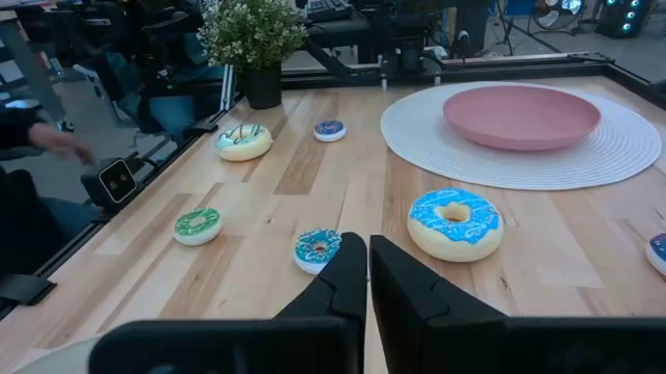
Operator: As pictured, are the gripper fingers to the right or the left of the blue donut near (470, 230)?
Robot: left
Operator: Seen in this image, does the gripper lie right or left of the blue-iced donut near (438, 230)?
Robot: left
